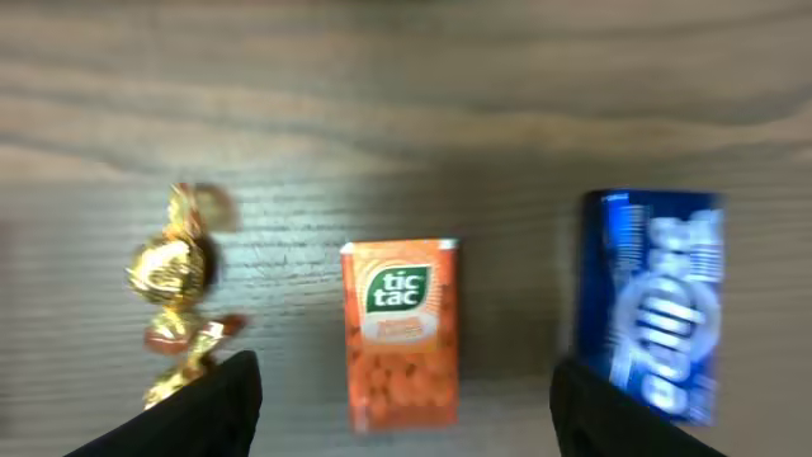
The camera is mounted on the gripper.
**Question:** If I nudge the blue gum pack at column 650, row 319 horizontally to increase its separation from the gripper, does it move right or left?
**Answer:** Right.

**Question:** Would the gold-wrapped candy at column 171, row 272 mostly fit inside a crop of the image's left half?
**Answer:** Yes.

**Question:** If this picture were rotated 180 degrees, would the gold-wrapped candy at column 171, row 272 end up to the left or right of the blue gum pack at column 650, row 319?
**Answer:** Right.

